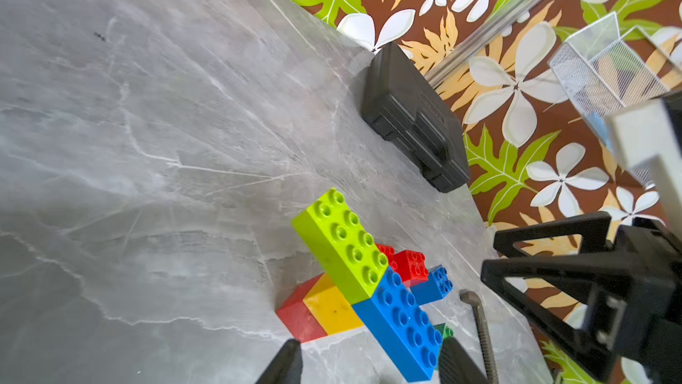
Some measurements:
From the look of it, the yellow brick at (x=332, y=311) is 19.3 cm from the camera.
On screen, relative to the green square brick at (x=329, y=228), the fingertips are lower.
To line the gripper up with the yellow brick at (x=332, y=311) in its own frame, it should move 2.6 cm to the left and 6.5 cm down.
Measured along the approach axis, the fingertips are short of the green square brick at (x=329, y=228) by 7.8 cm.
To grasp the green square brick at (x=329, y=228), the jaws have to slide left.
